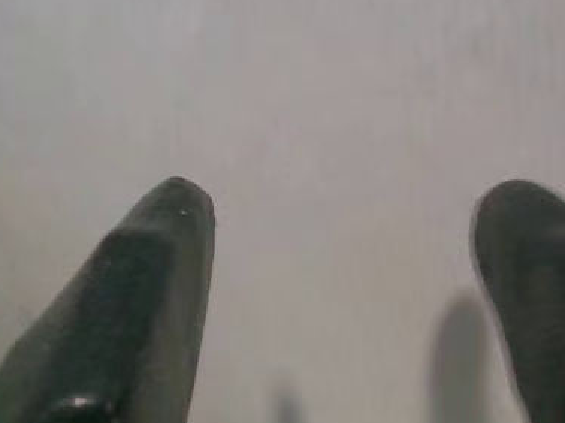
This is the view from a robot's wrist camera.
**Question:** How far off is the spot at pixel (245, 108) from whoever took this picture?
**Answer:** 0.156 m

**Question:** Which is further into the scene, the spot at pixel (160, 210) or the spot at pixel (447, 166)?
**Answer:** the spot at pixel (447, 166)

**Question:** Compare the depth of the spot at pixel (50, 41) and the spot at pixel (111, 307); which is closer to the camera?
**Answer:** the spot at pixel (111, 307)

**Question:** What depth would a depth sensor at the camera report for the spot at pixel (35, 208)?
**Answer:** 0.292 m

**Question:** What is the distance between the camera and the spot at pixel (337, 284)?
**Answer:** 0.178 m

